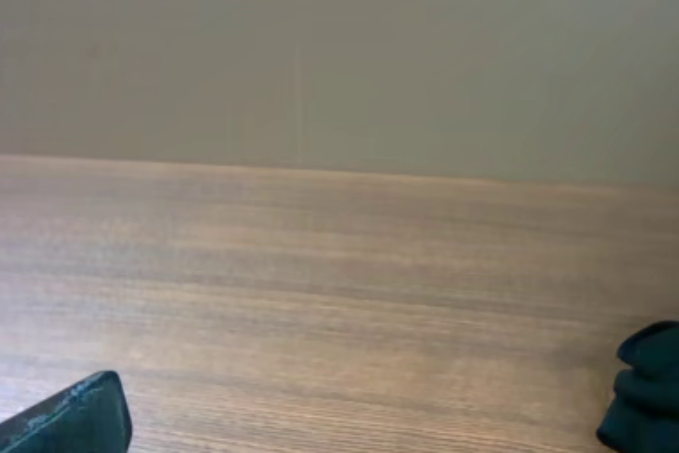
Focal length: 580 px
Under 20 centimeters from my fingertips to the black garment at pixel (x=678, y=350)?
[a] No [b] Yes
a
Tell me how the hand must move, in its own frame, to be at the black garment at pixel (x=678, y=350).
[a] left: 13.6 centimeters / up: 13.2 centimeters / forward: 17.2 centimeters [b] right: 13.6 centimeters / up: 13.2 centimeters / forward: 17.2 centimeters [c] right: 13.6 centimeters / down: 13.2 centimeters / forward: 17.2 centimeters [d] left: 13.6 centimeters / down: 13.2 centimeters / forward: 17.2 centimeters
c
